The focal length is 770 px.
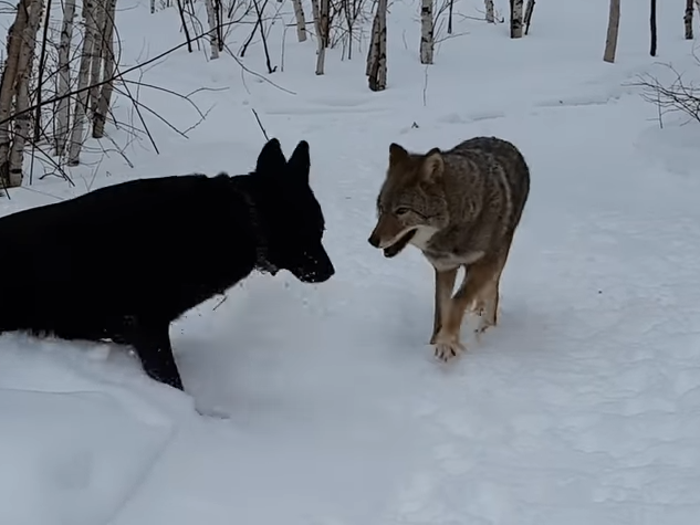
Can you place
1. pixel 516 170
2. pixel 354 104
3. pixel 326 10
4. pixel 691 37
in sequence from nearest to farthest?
1. pixel 516 170
2. pixel 354 104
3. pixel 326 10
4. pixel 691 37

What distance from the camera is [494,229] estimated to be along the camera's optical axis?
14.2 ft

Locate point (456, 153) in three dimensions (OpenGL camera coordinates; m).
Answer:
(0.63, 0.65, -4.58)

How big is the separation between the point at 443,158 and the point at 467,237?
1.49 feet

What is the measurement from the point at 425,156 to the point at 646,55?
13.3 m

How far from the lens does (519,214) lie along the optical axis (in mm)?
4751

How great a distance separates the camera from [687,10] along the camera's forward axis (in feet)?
56.6

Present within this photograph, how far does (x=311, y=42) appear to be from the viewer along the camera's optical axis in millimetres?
17066

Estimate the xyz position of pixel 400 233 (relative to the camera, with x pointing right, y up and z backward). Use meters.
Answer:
(0.27, 0.15, -4.06)

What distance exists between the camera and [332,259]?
5.69 metres

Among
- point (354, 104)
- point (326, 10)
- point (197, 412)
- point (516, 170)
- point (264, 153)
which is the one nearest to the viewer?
point (197, 412)

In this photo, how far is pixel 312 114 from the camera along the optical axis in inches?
445

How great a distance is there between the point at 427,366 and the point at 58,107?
585 centimetres

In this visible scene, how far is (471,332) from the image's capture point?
15.0 feet

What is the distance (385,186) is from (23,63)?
14.1ft

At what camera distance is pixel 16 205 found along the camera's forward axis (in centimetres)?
601

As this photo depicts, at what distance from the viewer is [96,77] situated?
9418 mm

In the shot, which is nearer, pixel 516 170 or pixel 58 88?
pixel 516 170

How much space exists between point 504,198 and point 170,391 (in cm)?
223

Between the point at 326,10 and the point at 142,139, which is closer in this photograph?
the point at 142,139

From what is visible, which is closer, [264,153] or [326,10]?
[264,153]

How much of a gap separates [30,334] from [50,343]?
0.31 ft

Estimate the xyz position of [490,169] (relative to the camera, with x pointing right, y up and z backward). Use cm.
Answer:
(82, 54, -448)
